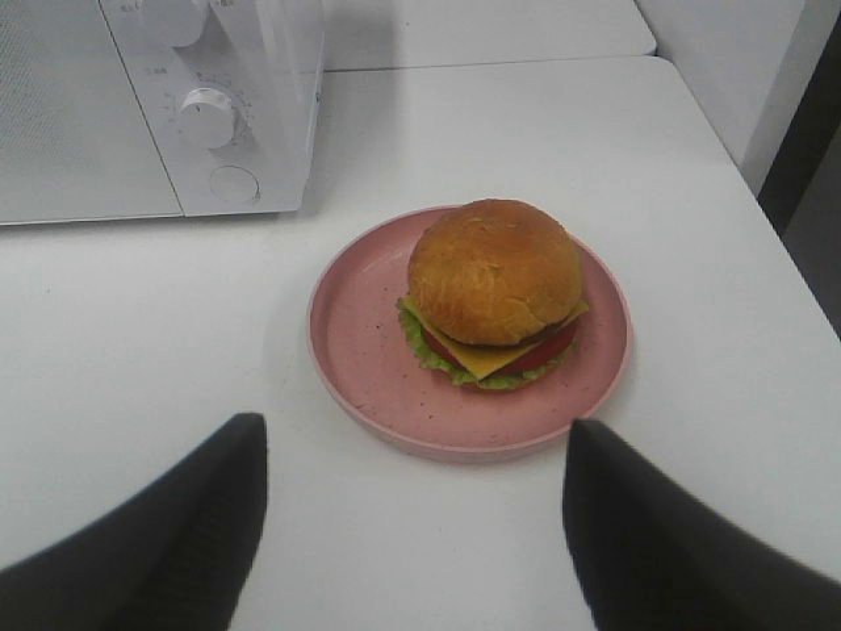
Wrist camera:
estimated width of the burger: 10.3 centimetres
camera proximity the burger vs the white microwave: the burger
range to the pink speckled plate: 42.8 centimetres
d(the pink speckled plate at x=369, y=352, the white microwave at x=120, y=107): 22.9 centimetres
